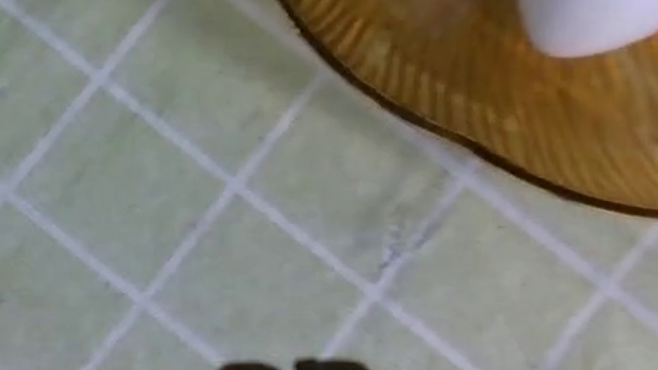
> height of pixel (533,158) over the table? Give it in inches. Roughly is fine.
1
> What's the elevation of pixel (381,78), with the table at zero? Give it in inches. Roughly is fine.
1
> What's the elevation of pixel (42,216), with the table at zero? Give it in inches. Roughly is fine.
0
